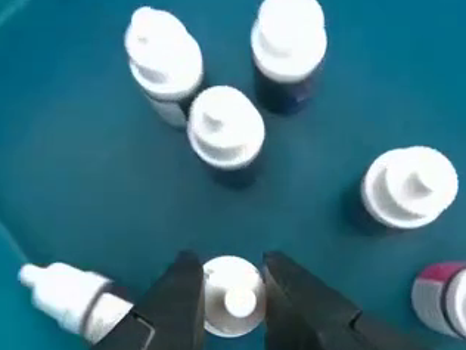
Along the image's vertical axis, the white cap at (409,183) is displaced from the small bottle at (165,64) in this direction: down.
direction to move the small bottle to reach the white cap at (409,183), left or right: right
